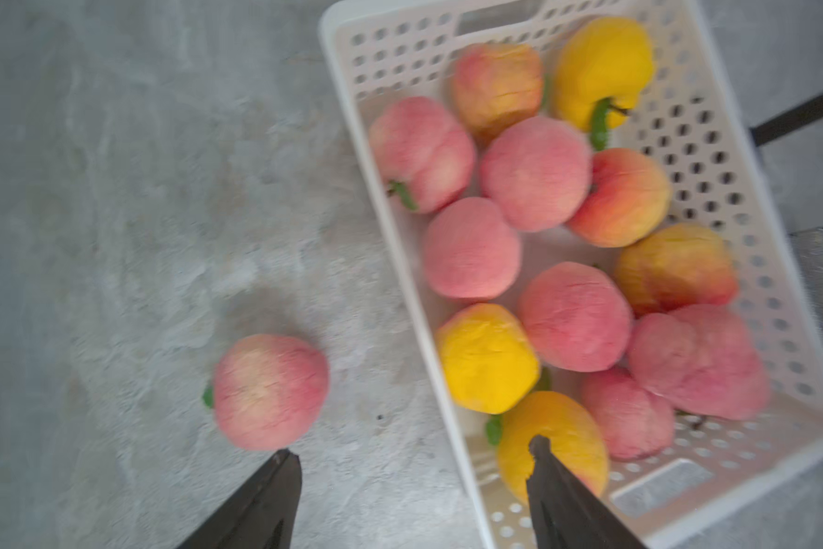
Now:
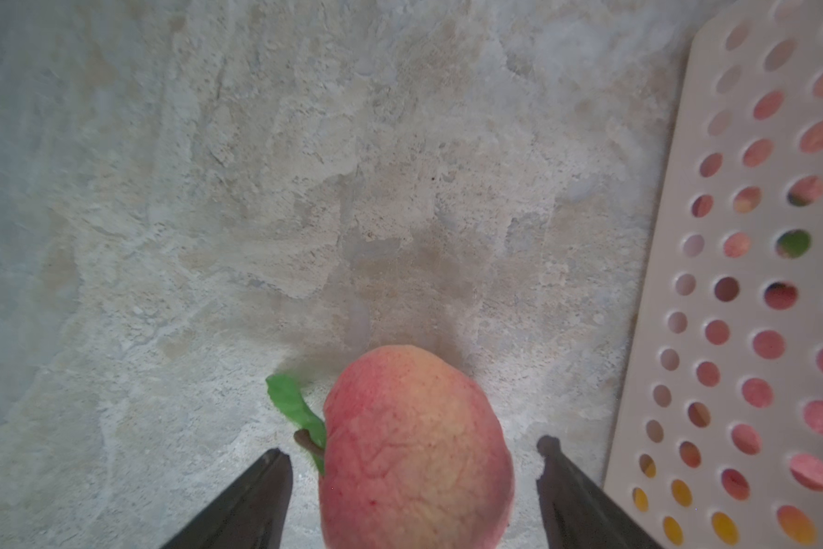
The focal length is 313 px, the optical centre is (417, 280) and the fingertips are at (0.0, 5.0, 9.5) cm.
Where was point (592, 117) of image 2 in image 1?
[319, 182]
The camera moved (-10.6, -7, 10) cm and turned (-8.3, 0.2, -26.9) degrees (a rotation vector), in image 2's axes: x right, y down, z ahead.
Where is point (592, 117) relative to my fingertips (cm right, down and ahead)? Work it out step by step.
In image 1: (319, 182)
Lens distortion: small
Without the rotation = (319, 182) rotated by (8.3, -0.2, 26.9) degrees = (381, 94)
Disparity in x = 381 - 592 = -211 px
Pixels from centre = 381 - 417 = -36 px
Depth = (focal length × move right - pixels from centre × move ahead) / disparity = (313 × (-10.6) - (-36) × 10) / (-211) = (-3317.8 - (-360)) / (-211) = -2957.8 / (-211) = 14.0 cm
Right of the camera ≈ 7.9 cm
Down from the camera ≈ -6.8 cm
From the fingertips = (right, down, depth) - fingertips = (7.9, -6.8, 14.0) - (0.0, 5.0, 9.5) = (7.9, -11.8, 4.5) cm
Between the fingers? no
